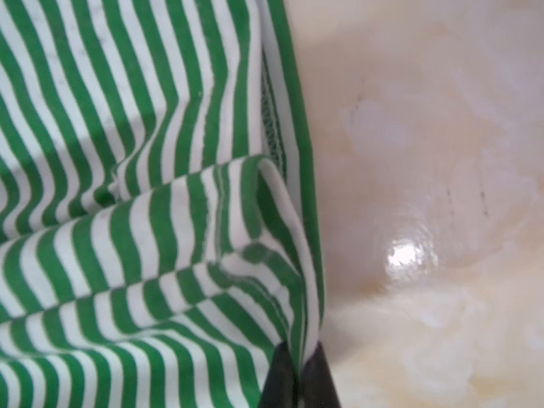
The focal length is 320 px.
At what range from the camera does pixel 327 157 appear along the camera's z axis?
0.098 meters

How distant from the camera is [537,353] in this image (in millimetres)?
109

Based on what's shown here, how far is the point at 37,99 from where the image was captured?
103 millimetres

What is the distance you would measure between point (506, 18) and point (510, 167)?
0.131 ft

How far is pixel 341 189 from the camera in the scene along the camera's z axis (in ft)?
0.329

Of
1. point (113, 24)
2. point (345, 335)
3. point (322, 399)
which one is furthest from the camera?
point (345, 335)

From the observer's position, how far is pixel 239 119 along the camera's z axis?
92 mm

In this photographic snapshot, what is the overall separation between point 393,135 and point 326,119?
0.069ft

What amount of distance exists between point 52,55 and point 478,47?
12.5 cm

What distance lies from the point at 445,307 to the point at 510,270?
0.024 m

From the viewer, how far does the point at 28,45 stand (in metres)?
0.098

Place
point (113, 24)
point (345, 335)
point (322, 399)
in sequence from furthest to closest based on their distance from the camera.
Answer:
point (345, 335) > point (113, 24) > point (322, 399)

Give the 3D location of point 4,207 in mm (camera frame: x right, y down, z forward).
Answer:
(-90, 0, 115)

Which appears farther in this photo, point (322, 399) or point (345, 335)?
point (345, 335)

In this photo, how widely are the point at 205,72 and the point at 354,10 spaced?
0.046 m

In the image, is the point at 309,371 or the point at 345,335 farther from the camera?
the point at 345,335

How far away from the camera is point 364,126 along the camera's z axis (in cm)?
9.3

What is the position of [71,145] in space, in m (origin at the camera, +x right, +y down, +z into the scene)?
(-0.064, -0.018, 0.106)

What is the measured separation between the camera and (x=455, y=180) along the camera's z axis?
3.70 inches

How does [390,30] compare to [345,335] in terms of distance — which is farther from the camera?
[345,335]

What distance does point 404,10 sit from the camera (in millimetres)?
81

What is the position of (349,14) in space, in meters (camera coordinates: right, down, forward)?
(0.022, -0.050, 0.084)

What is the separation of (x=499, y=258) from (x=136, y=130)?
0.124m
